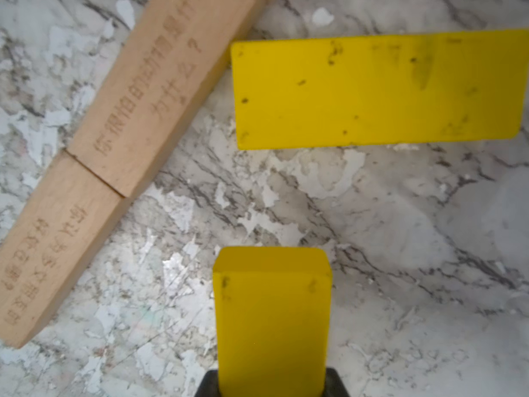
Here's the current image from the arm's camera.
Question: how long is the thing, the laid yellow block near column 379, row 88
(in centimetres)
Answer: 9.1cm

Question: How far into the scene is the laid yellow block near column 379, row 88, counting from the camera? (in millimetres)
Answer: 91mm

